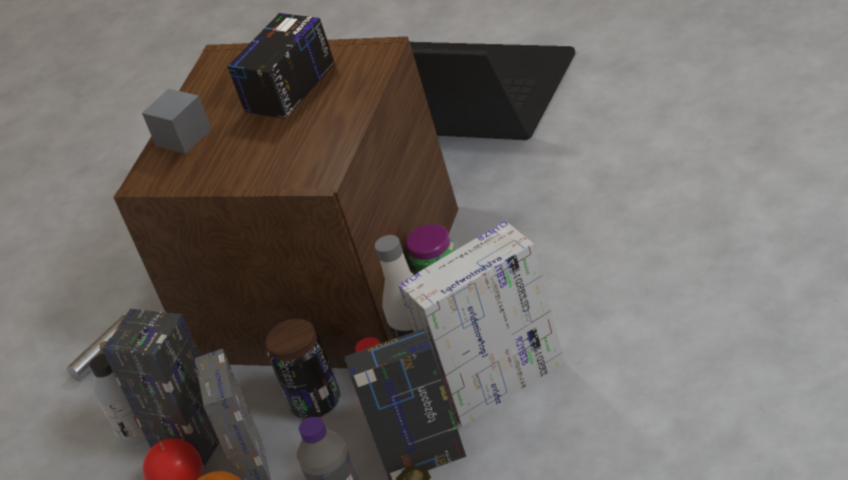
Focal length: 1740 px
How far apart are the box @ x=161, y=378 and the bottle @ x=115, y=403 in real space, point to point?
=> Close to 0.14 metres.
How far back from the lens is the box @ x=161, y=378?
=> Its depth is about 2.09 metres.
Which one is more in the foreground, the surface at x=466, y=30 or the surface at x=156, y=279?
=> Closer: the surface at x=156, y=279
